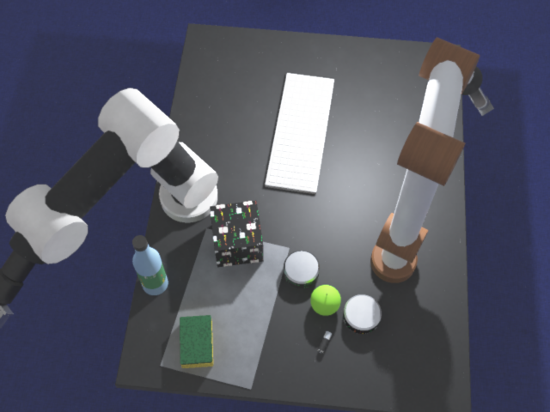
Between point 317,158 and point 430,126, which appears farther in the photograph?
point 317,158

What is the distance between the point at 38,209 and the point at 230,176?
1.873 ft

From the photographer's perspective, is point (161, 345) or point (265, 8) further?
point (265, 8)

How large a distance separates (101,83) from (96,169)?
57.43 inches

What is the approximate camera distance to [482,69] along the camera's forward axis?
280.4 cm

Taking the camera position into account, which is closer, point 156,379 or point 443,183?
point 443,183

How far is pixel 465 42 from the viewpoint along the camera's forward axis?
2866mm

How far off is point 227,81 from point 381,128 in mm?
440

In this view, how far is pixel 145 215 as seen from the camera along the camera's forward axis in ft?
8.19

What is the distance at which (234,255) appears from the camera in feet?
5.48

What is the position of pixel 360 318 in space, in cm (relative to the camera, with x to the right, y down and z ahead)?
(19.3, 25.3, 162.7)

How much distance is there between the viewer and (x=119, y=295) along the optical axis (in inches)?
92.84

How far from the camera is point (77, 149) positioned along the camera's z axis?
2621 millimetres

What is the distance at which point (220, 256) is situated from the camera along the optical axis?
5.462ft

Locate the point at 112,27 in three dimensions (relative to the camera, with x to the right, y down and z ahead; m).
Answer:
(-0.652, -0.713, 2.892)

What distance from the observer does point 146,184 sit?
8.378 ft

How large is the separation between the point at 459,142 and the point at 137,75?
182.2 centimetres
